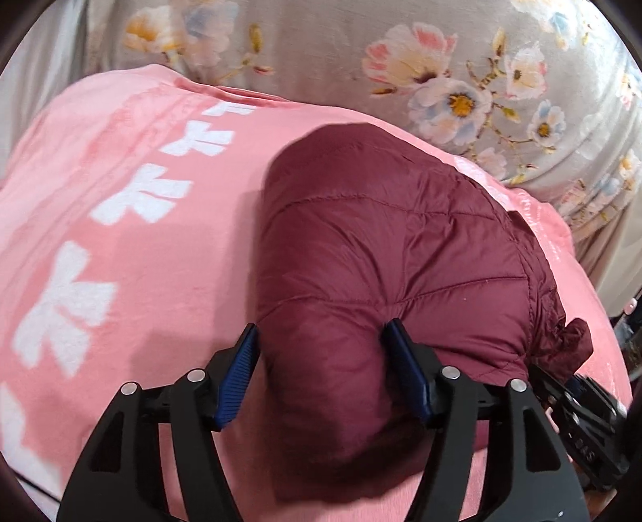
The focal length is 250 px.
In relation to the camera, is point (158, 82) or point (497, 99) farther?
point (497, 99)

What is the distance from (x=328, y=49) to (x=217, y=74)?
24.2 cm

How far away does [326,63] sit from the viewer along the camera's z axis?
381mm

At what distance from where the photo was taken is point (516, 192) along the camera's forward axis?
572 mm

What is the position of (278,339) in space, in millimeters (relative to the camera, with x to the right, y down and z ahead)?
(-18, 34, 101)

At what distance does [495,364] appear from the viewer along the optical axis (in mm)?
108

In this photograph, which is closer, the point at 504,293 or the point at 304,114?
the point at 504,293

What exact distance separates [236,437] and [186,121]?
43.5 centimetres

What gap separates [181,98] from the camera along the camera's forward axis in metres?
0.342

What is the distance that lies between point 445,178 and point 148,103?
0.456m

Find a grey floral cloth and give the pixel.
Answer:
(443, 58)

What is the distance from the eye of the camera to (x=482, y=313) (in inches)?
4.75

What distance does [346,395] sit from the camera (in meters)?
0.084

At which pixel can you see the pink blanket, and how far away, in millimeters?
[139, 239], 170 millimeters

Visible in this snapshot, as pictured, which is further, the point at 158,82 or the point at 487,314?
the point at 158,82

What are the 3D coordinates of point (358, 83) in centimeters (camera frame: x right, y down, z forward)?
(7.9, -37.0, 42.0)

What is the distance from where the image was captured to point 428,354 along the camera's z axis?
8.3 centimetres

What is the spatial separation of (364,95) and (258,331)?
53.1 cm

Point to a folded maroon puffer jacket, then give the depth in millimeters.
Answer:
[381, 248], 129 millimeters

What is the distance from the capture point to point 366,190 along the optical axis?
0.474 ft
